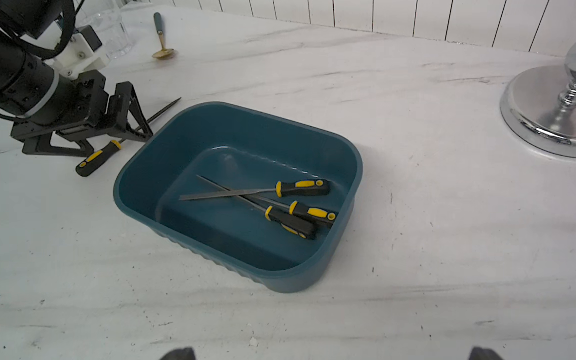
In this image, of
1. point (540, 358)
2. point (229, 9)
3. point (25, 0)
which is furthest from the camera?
point (229, 9)

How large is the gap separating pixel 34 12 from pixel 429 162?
418 mm

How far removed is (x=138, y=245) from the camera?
40.4 cm

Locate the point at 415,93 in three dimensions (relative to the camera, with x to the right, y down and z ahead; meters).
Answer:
(0.192, -0.120, 0.478)

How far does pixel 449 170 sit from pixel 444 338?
0.609 feet

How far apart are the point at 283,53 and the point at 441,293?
0.460m

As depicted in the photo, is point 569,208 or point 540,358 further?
point 569,208

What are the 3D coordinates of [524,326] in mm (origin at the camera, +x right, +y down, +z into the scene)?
(209, 121, 270)

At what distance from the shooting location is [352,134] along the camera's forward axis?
449 mm

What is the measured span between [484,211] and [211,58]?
51.3 centimetres

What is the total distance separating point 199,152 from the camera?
46.0cm

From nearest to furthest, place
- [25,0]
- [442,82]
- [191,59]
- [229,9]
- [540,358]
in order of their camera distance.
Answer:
1. [540,358]
2. [25,0]
3. [442,82]
4. [191,59]
5. [229,9]

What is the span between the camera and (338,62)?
0.558 meters

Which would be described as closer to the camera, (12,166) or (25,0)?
(25,0)

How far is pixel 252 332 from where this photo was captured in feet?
1.046

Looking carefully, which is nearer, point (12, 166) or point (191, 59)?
point (12, 166)

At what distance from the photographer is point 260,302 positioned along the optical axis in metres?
0.334

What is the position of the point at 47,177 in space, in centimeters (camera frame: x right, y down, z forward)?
(-32.1, -0.4, 50.4)

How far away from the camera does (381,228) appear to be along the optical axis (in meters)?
0.354

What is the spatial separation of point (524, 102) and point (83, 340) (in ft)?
1.815

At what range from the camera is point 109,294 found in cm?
37.3

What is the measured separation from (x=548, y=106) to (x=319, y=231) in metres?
0.328

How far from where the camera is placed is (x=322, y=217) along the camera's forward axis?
0.358m
